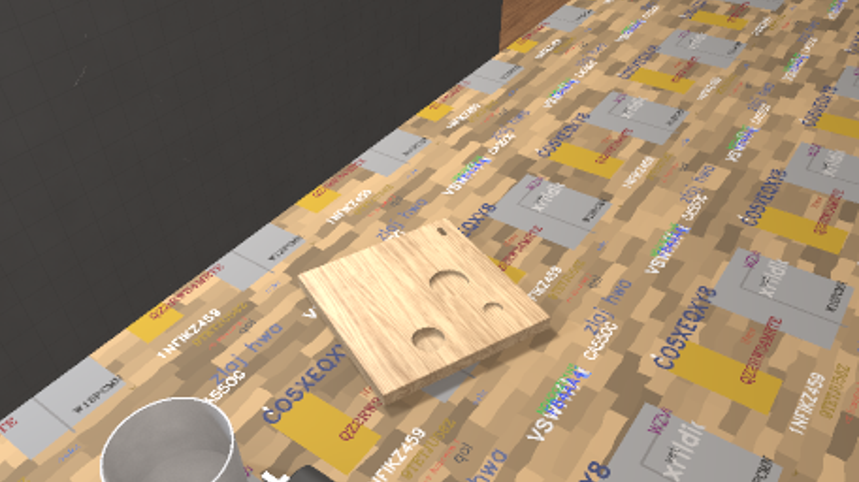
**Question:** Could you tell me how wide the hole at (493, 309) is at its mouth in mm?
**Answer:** 15

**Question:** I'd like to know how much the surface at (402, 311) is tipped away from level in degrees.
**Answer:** 0

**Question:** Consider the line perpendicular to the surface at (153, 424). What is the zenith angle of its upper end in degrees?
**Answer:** 90

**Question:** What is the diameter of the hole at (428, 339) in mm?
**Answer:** 24

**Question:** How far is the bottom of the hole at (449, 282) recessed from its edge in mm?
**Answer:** 4

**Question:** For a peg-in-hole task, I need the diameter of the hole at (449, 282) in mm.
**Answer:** 31

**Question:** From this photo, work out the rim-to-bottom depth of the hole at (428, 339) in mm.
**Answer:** 6

